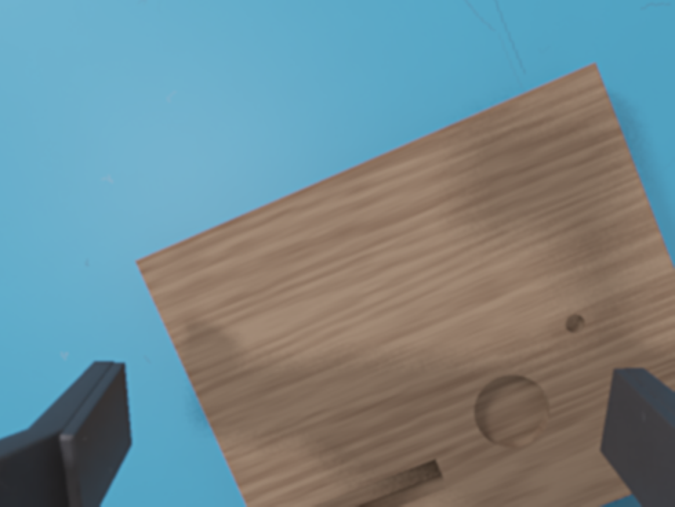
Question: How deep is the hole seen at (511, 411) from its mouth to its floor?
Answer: ~3 millimeters.

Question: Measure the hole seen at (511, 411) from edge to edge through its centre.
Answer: ~20 millimeters.

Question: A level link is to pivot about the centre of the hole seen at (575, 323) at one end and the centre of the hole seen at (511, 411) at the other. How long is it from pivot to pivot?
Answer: ~28 millimeters.

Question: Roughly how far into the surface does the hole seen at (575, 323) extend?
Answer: ~3 millimeters.

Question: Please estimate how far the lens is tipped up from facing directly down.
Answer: ~7°.

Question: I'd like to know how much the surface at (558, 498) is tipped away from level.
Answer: ~0°.

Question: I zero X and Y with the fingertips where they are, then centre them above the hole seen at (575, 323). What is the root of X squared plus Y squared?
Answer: ~55 millimeters.

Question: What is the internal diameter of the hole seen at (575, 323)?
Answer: ~5 millimeters.

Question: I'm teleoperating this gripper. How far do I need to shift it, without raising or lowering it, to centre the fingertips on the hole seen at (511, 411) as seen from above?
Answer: ~41 millimeters.

